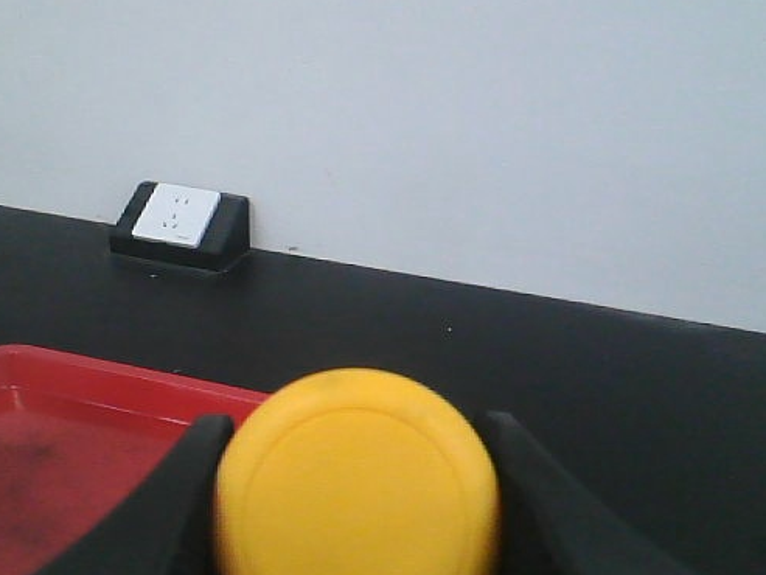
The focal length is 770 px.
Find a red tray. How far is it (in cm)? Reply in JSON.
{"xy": [61, 432], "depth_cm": 60.4}
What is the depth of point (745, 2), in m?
0.73
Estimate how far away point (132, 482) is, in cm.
55.6
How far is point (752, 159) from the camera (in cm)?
78.5
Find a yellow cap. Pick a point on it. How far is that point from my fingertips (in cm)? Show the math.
Where the fingertips would meet: pixel (350, 471), depth: about 12.0 cm
Yellow cap: pixel (358, 494), depth: about 9.2 cm
Ahead = object depth - fingertip depth = 9.2 - 12.0 = -2.8 cm
Right of the fingertips: about 0.1 cm
Down from the fingertips: about -0.4 cm
Distance = sqrt(ahead^2 + right^2 + down^2) = sqrt((-2.8)^2 + 0.1^2 + (-0.4)^2) = 2.8 cm
